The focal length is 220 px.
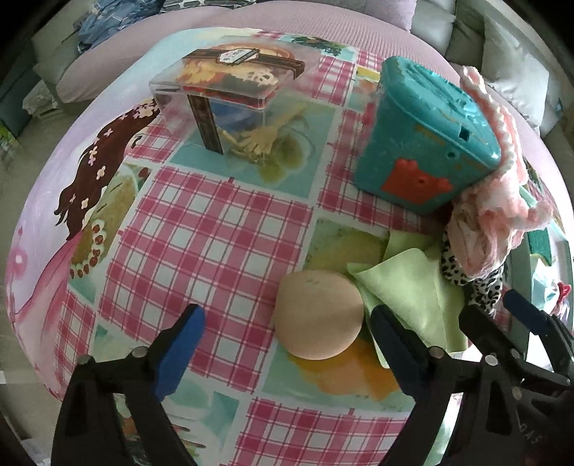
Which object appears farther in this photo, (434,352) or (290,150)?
(290,150)

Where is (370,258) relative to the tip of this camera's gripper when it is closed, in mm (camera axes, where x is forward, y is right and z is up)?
(6, 55, 27)

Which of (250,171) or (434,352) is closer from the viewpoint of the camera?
(434,352)

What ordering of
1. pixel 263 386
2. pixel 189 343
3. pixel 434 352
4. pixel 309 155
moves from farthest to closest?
pixel 309 155 > pixel 263 386 > pixel 189 343 > pixel 434 352

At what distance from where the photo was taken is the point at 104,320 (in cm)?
10.9

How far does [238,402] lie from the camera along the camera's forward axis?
0.341ft

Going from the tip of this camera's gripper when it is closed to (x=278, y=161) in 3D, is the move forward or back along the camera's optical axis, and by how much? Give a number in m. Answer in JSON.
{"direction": "forward", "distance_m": 0.024}

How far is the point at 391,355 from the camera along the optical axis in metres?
0.080

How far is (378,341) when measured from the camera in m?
0.096

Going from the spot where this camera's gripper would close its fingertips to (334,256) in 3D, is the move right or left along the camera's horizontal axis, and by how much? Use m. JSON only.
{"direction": "right", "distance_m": 0.030}

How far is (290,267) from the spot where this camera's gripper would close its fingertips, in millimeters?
22

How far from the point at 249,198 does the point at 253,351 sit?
9.6cm

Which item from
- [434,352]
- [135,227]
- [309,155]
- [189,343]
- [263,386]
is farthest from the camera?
[309,155]

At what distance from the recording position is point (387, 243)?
0.141m

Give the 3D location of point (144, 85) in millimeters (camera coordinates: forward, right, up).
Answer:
(177, -178, 204)

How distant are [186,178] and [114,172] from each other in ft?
0.258

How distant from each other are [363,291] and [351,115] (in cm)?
16.6

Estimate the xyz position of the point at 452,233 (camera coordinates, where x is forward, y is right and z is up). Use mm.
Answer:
(104, 100, 8)

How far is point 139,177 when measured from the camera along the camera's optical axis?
143 millimetres

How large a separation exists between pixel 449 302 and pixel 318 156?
0.485ft

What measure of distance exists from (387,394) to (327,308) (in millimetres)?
80

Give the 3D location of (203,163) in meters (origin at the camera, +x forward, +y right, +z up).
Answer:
(0.150, -0.062, 0.062)

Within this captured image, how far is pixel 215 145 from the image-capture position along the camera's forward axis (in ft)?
0.485

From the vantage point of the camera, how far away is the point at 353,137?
169 millimetres

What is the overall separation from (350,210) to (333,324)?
0.258 feet

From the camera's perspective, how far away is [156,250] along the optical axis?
0.127 metres
